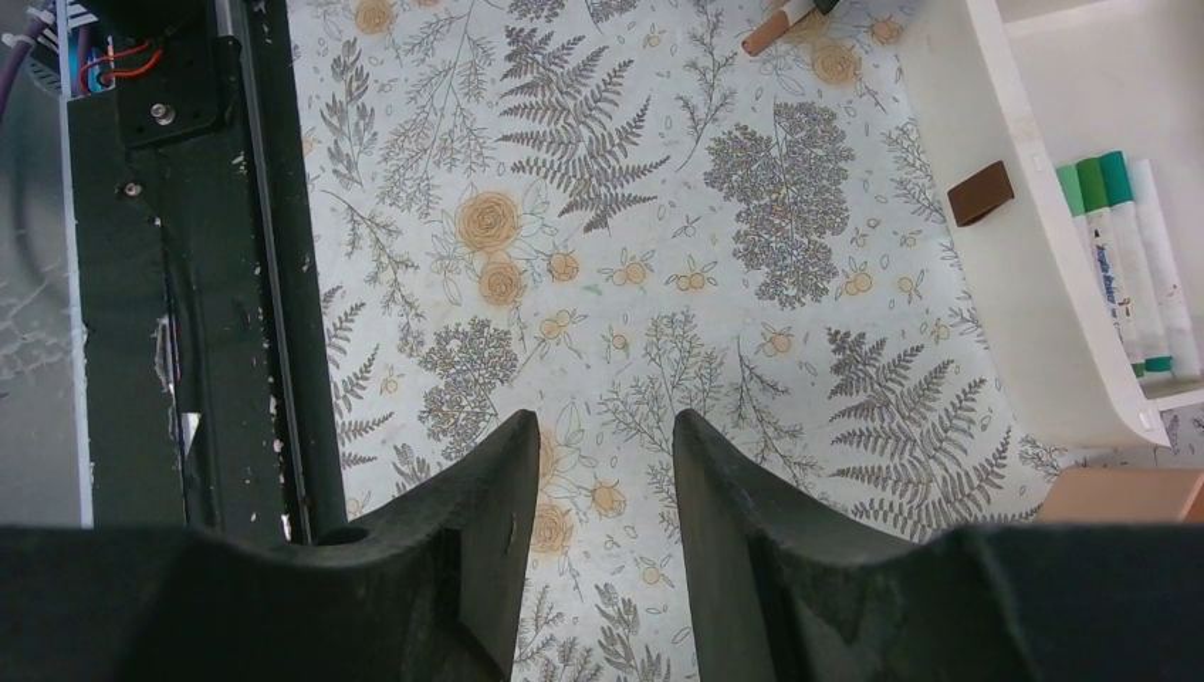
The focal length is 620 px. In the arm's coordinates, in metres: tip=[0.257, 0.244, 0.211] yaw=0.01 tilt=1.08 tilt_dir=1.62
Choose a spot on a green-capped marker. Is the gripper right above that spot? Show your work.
Green-capped marker: at (1152, 333)
Where the gripper would land: (640, 453)
Error right in the picture ≈ 0.270 m
Error up in the picture ≈ 0.057 m
Picture right, in the arm's axes = (cos(yaw), sin(yaw)) = (cos(0.01), sin(0.01)) = (1.000, 0.010)
Picture up, in the arm's axes = (-sin(yaw), cos(yaw)) = (-0.010, 1.000)
Move = error right × picture right + error up × picture up = 0.270 × (1.000, 0.010) + 0.057 × (-0.010, 1.000) = (0.269, 0.060) m
New position = tip + move = (0.257, 0.244) + (0.269, 0.060) = (0.526, 0.304) m
Distance to move = √(0.269² + 0.060²) = 0.276 m
Lined up (within 0.02 m)? 0.276 ≥ 0.02, so no
